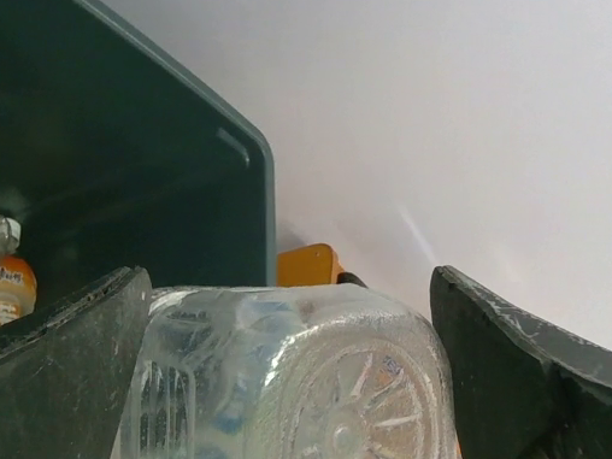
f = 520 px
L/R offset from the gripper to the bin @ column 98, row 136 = Left 14 cm.
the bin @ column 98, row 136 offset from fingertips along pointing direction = 19 cm.
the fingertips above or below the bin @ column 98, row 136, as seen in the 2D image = Below.
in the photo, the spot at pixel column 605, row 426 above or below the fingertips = Below.
